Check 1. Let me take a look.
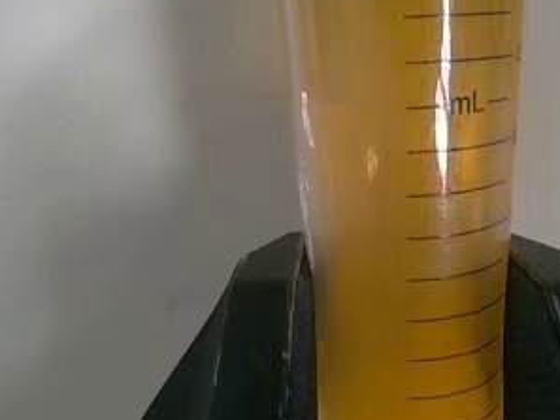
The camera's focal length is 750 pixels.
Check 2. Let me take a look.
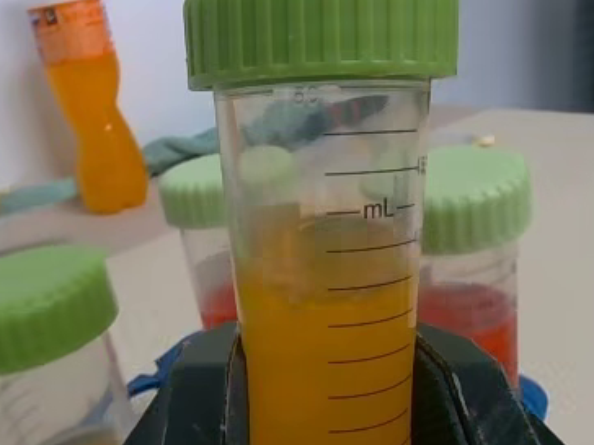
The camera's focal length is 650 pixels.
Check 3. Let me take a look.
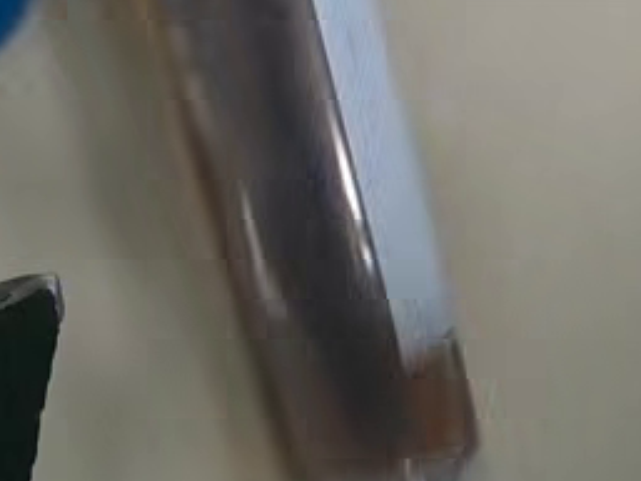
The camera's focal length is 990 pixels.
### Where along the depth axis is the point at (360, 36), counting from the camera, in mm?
about 127 millimeters

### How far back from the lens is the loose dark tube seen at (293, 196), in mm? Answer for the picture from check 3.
about 126 millimeters

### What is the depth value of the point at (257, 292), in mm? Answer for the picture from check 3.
about 131 millimeters

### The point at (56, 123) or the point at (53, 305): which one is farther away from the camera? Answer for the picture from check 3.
the point at (56, 123)

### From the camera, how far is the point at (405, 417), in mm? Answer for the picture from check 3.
about 130 millimeters

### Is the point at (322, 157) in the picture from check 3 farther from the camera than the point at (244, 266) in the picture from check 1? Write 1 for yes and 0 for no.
1

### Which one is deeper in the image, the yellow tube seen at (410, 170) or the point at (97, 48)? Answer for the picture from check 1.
the point at (97, 48)

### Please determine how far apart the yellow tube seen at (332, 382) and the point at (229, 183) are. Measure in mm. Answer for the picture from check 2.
about 29 millimeters

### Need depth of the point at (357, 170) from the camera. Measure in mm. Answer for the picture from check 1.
about 81 millimeters

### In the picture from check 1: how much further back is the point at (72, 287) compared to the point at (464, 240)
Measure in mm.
about 39 millimeters

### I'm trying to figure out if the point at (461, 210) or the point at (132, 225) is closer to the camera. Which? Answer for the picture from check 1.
the point at (461, 210)

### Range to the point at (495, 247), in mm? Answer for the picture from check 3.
about 152 millimeters

